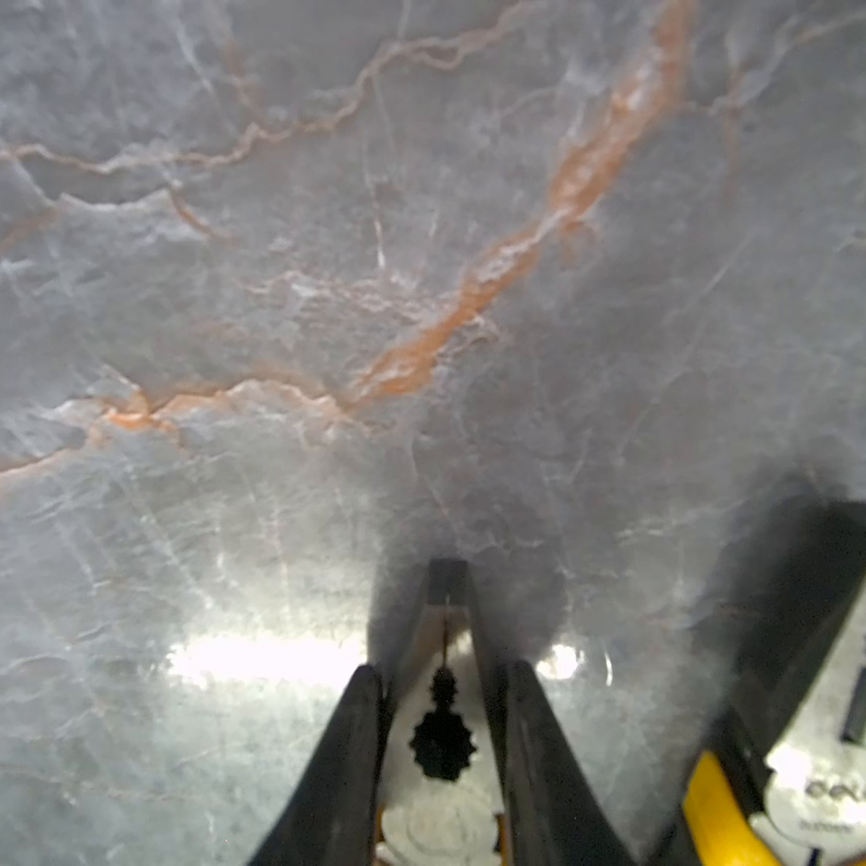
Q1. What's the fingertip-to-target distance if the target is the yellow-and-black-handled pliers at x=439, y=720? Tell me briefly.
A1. Roughly 13 millimeters.

